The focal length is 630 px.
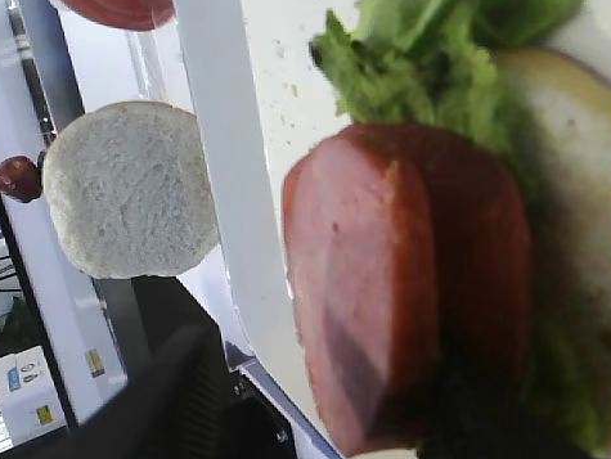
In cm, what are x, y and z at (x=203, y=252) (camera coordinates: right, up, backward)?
(-5.0, -1.1, -30.8)

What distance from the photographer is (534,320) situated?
116 millimetres

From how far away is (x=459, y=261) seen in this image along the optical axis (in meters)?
0.11

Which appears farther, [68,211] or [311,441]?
[311,441]

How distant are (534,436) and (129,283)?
78.7 centimetres

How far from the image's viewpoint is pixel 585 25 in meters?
0.11

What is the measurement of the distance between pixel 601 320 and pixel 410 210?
47mm

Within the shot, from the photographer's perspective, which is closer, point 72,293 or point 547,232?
point 547,232

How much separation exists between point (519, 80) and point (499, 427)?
60 mm

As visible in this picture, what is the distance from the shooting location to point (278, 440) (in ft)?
1.48

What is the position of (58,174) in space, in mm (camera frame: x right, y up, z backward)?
(-106, 24, -271)

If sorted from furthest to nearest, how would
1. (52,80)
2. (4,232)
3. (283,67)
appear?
(4,232), (52,80), (283,67)

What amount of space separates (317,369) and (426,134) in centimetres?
5.3

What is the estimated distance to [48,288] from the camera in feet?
4.85

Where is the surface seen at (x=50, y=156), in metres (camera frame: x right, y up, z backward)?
(-0.108, 0.031, -0.269)

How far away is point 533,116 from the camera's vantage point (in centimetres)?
11.1

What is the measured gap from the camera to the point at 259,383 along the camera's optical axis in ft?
1.59

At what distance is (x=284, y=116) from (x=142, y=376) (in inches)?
5.81

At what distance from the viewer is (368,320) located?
0.342 ft

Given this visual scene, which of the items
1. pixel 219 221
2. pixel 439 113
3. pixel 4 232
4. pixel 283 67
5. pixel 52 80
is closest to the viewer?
pixel 439 113

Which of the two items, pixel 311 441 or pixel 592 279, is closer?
pixel 592 279

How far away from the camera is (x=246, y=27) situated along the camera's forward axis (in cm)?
24.2

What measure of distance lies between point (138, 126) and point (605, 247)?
0.22 metres
